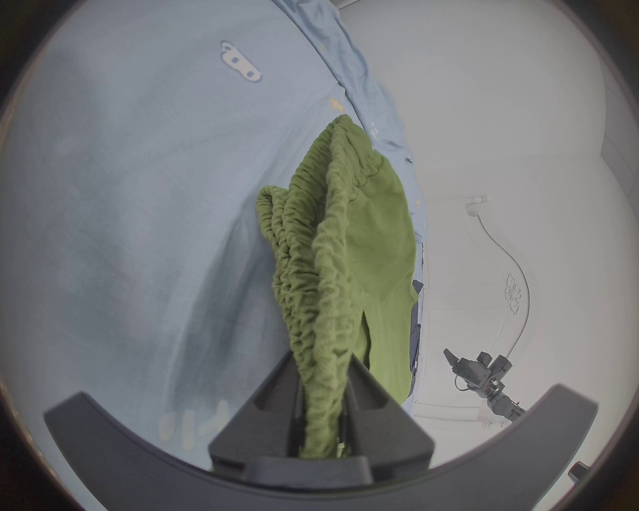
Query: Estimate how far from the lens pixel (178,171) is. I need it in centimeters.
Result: approx. 6.4cm
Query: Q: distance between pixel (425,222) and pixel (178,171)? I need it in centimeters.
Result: approx. 93.0cm
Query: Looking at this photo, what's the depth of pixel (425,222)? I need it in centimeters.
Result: approx. 76.8cm
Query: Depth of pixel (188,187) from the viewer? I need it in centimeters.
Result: approx. 6.9cm
